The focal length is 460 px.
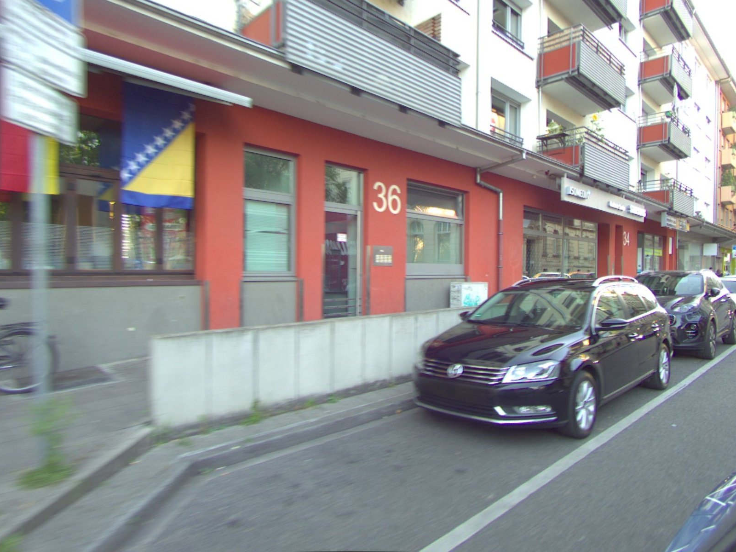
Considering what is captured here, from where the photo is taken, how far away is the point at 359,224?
8.60 m

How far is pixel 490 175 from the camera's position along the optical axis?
12019 millimetres

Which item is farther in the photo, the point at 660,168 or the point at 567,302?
the point at 660,168

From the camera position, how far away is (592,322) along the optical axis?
190 inches

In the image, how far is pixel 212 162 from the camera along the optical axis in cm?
662

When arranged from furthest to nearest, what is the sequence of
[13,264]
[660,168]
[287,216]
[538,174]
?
1. [660,168]
2. [538,174]
3. [287,216]
4. [13,264]

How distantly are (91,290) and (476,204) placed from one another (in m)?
8.82

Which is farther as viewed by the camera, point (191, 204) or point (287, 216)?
point (287, 216)

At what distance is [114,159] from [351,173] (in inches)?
177

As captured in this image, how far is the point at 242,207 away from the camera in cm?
696

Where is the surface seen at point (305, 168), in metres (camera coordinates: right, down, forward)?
(-1.08, -1.78, 7.81)

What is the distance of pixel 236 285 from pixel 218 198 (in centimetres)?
129

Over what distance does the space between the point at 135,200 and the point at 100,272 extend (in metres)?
1.06

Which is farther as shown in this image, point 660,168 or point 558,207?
point 660,168

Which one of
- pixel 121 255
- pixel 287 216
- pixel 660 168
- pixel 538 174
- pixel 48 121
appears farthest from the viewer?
pixel 660 168

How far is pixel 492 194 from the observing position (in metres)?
12.2

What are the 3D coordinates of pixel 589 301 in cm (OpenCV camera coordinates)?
(242, 27, 510)

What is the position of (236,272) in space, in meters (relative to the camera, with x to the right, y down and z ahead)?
(-2.02, -0.05, 6.93)

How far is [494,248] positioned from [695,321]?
4.84 meters

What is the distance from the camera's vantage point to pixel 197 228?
681cm

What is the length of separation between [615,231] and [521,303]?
48.5 ft

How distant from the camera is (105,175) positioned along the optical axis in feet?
19.4

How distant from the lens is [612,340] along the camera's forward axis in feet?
15.9
